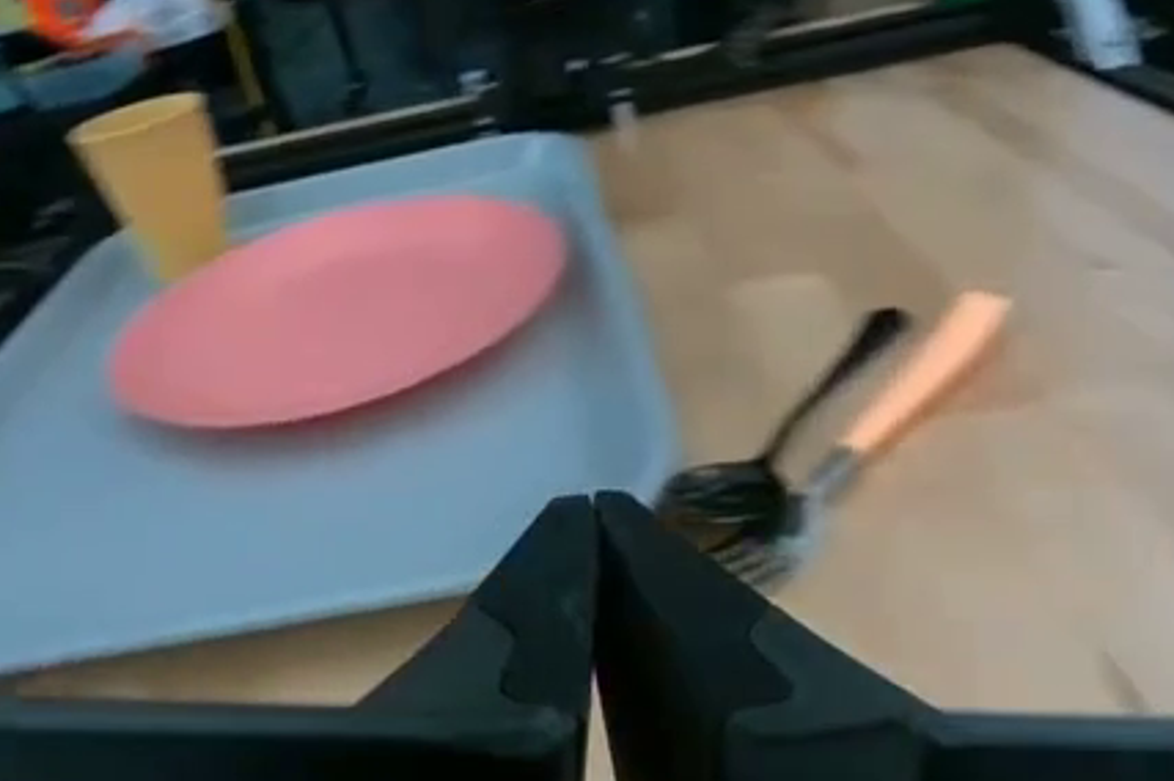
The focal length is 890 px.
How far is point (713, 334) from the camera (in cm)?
40.4
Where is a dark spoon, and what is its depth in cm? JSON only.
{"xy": [729, 493], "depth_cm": 30.1}
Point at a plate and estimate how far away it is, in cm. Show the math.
Location: (364, 298)
Opposite edges: (110, 381), (565, 241)
Size in pixels = √((565 - 110)² + (381 - 241)²) = 476 px
Real size ≈ 24.0 cm
Distance = focal length · real size / size in pixels = 890 · 24.0 / 476 = 44.9 cm
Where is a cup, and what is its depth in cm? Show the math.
Location: (144, 147)
Opposite edges: (114, 208), (215, 158)
Size in pixels = √((215 - 114)² + (208 - 158)²) = 113 px
Real size ≈ 6.9 cm
Distance = focal length · real size / size in pixels = 890 · 6.9 / 113 = 54.3 cm
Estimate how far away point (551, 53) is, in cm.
68.0
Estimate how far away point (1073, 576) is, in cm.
25.2
